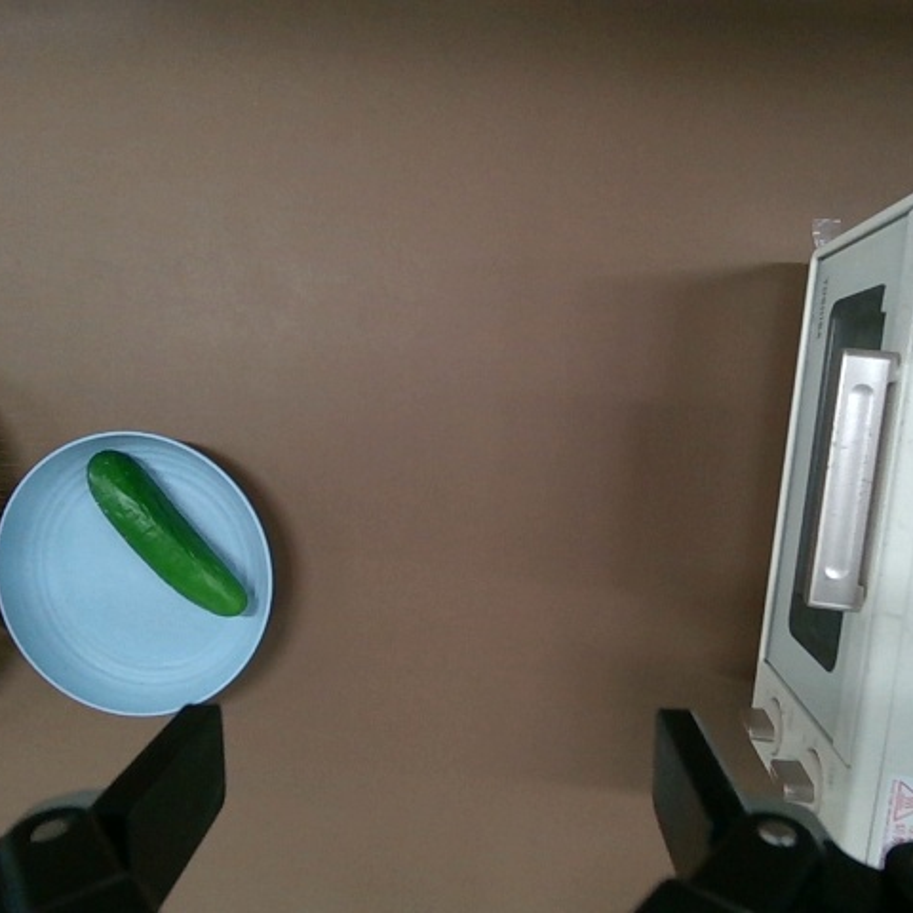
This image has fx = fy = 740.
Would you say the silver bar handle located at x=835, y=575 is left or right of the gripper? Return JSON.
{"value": "right"}

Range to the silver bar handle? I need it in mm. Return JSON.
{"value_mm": 376}

